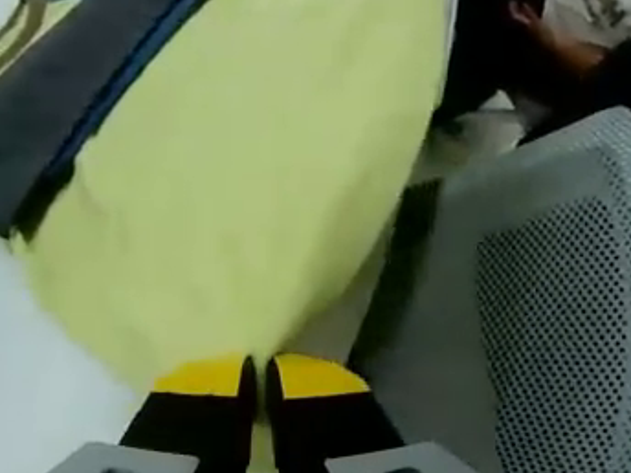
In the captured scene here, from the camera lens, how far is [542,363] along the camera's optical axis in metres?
0.166

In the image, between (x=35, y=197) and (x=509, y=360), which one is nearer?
(x=509, y=360)

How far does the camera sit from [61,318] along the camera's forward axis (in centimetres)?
20.0

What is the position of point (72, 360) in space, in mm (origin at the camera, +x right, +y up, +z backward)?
(-143, -80, -195)

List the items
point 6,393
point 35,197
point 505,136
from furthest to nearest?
point 505,136 > point 35,197 > point 6,393

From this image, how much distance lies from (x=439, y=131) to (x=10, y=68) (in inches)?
47.17

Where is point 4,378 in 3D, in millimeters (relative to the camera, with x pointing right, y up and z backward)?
(-191, -100, -178)

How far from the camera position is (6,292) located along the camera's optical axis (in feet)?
0.640

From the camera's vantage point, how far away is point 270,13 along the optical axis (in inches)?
11.12

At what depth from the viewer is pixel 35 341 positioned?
0.192m

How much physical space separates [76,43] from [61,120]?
0.087 meters

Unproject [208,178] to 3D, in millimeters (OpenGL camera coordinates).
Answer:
(-64, 34, -224)

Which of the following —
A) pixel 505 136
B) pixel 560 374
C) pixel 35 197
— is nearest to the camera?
pixel 560 374

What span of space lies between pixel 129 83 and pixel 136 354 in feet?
0.652

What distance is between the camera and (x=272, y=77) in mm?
246

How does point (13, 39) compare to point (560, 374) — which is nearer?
point (560, 374)

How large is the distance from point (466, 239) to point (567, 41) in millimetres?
847

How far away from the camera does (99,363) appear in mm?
199

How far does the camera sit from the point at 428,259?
0.249 meters

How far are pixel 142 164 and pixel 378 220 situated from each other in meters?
0.160

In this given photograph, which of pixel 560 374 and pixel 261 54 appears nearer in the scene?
pixel 560 374

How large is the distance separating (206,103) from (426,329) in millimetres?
204

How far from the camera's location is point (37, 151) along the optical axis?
218mm
